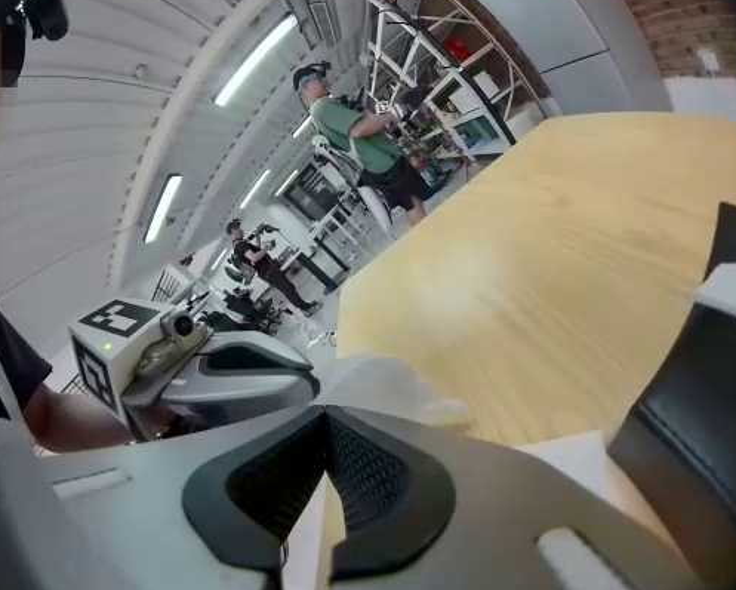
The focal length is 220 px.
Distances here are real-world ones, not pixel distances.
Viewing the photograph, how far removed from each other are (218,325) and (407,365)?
4083 millimetres

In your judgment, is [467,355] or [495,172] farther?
[495,172]

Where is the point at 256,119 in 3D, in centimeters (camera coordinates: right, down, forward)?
(-175.9, -302.6, 294.0)

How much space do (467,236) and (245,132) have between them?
4.42 metres

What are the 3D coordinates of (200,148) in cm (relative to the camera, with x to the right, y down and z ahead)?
(-233.4, -217.0, 235.8)

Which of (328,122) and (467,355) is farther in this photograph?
(328,122)

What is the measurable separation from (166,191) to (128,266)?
1707 millimetres

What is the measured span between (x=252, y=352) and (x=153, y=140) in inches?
117.33

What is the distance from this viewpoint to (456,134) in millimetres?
2397

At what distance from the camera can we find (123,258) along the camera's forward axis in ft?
7.11

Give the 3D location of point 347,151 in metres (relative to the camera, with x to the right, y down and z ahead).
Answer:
(-0.105, -0.915, 1.300)

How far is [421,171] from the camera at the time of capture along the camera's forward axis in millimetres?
3005

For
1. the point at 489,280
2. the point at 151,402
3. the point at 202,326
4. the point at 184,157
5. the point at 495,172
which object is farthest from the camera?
the point at 184,157

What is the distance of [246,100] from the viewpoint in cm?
234.3

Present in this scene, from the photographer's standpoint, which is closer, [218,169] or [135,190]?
[135,190]

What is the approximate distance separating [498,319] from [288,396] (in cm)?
18.1

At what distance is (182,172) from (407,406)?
396.6cm

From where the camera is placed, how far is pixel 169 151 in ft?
5.93

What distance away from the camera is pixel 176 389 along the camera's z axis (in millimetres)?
107

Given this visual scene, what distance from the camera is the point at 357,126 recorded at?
46.06 inches

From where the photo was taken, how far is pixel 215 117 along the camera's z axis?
2.11 m

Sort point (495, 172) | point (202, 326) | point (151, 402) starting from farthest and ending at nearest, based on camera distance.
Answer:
point (495, 172)
point (202, 326)
point (151, 402)

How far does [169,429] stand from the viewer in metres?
0.11
